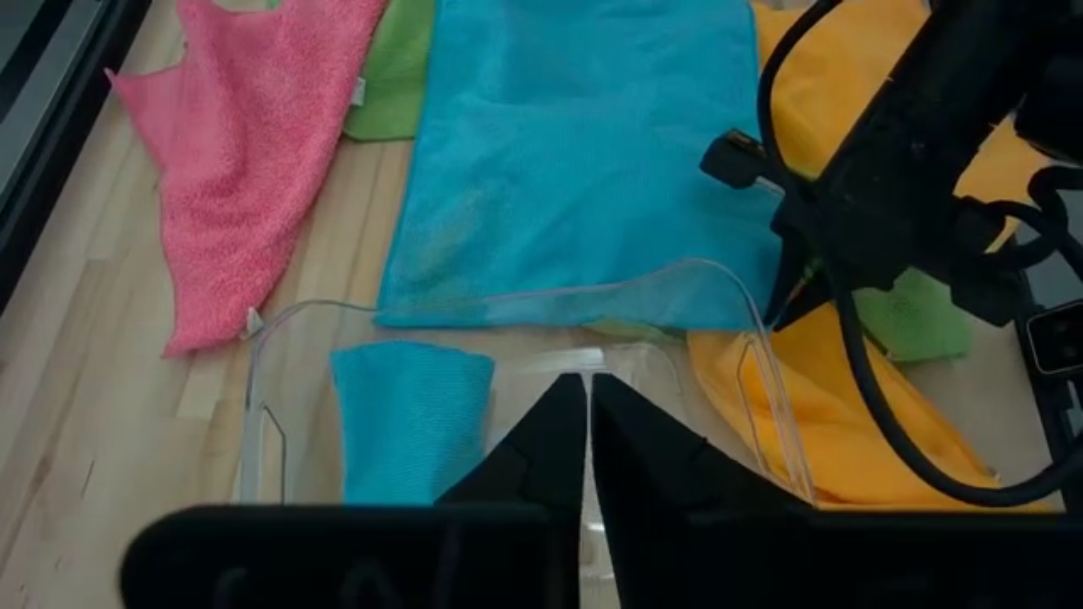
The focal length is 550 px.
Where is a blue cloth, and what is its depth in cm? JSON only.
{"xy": [412, 386], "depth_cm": 30.4}
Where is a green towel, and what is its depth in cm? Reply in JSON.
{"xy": [384, 117], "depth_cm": 43.5}
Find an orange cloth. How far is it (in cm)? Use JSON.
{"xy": [863, 481], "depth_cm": 32.6}
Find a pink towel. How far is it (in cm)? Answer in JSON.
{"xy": [239, 112], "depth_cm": 41.8}
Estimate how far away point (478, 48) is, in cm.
43.8
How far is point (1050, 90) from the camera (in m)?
0.226
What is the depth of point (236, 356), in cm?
36.2
